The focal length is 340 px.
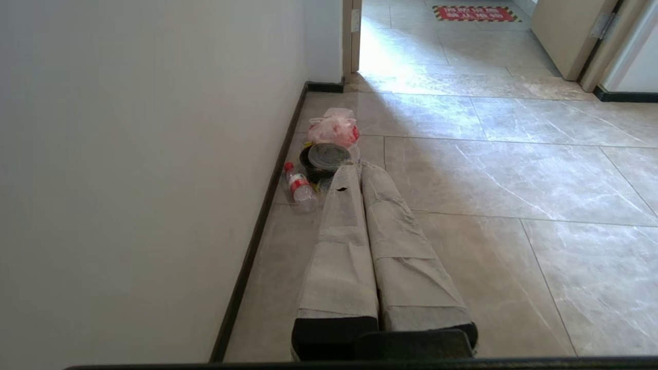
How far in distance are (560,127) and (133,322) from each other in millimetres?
1565

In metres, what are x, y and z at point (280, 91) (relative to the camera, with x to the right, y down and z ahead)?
(-0.164, -0.330, 1.118)

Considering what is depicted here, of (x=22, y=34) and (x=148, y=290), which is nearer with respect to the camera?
(x=22, y=34)

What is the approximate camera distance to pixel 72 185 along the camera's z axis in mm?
326

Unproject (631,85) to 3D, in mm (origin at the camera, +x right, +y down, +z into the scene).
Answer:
(1308, -457, 1449)

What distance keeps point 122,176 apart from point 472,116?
1.37m

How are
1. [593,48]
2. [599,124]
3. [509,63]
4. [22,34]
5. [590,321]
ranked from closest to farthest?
[22,34] < [590,321] < [599,124] < [593,48] < [509,63]

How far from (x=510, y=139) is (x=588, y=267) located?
59.0cm

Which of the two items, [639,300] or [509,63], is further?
[509,63]

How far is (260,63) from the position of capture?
896 mm

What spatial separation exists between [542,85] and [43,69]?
1.91 m

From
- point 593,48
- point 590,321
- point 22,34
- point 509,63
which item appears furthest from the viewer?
point 509,63

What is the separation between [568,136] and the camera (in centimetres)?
130.4

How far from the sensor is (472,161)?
3.937ft

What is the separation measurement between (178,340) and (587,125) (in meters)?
1.62

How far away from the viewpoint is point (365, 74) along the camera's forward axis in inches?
69.15

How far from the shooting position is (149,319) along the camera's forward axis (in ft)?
1.53

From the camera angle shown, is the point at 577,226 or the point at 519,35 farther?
the point at 519,35

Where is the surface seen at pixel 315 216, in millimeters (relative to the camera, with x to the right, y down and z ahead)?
(-43, 79, 1020)

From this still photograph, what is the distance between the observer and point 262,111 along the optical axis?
936 millimetres

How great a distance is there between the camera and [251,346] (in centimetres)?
73.4

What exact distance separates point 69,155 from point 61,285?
4.92 inches

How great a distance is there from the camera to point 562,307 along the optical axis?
2.586 feet
